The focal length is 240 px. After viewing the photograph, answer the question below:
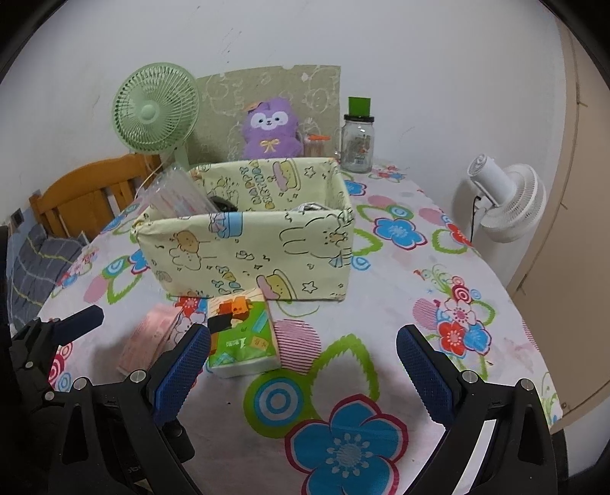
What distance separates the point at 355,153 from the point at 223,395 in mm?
529

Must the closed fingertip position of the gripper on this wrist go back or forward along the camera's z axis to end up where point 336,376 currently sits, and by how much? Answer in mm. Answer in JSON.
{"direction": "forward", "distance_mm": 38}

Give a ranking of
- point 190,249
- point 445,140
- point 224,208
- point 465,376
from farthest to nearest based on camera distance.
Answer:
point 445,140, point 224,208, point 190,249, point 465,376

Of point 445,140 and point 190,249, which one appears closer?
point 190,249

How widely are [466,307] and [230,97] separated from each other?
0.702 m

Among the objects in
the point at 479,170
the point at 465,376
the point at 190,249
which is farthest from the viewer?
the point at 479,170

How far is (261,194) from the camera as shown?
30.6cm

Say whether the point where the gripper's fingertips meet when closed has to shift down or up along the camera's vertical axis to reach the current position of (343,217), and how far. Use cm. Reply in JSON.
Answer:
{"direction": "up", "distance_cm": 6.8}

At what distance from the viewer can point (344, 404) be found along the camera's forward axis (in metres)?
0.148

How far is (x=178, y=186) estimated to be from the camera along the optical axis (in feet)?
0.548

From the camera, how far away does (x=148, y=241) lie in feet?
0.572

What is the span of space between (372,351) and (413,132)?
0.670 meters

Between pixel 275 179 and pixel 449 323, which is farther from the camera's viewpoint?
pixel 275 179

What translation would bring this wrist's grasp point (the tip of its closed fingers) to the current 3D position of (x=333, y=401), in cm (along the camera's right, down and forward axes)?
(2.1, 6.8, 2.2)

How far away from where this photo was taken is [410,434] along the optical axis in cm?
12.3

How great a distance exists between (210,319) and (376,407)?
151 mm

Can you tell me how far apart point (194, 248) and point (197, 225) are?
0.026 metres

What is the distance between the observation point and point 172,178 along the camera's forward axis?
16.1 centimetres

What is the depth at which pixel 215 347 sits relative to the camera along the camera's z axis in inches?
6.37

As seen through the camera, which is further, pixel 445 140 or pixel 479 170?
pixel 445 140

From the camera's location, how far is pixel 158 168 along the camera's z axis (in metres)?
0.594

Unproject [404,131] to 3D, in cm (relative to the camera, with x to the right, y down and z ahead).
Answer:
(30.2, -38.8, 57.8)

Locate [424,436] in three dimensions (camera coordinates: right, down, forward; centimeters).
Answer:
(8.8, 12.9, 11.8)

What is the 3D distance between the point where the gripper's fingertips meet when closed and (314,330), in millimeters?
78

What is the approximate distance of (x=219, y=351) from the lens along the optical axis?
0.520 ft

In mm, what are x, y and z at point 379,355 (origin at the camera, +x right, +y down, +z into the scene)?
(64, 80, 178)

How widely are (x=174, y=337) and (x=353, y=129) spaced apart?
52.2 cm
